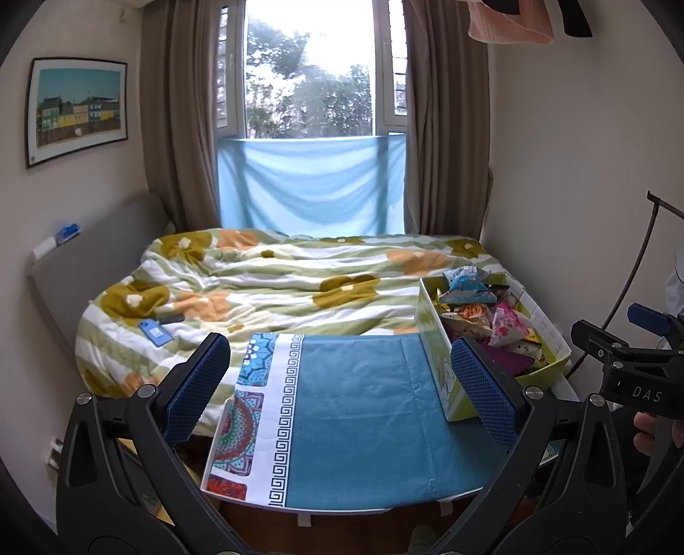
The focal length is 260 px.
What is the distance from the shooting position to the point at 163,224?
4.377ft

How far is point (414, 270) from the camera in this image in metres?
1.134

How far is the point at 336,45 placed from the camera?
3.956 ft

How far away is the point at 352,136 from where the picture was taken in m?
1.477

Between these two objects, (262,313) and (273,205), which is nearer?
(262,313)

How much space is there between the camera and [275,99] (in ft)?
4.413

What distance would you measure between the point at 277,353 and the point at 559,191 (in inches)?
47.08

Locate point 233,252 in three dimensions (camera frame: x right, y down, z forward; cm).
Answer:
(-52.9, -4.6, 122.1)

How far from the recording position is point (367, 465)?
31.5 centimetres

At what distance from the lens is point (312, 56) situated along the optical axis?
123.1 cm

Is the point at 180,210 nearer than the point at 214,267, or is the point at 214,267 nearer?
the point at 214,267

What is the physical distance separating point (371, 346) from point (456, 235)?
1.305 metres

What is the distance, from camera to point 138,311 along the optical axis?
2.527ft

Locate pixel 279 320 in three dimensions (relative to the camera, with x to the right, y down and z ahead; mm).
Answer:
(-217, 204, 890)

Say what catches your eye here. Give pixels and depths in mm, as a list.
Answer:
- blue cloth (364, 406): 419 mm
- blue phone (156, 333): 747 mm
- flowered quilt (278, 290): 1050 mm

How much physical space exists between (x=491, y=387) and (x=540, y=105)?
53.27 inches

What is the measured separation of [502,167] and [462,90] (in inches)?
20.30

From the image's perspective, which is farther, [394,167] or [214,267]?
[394,167]
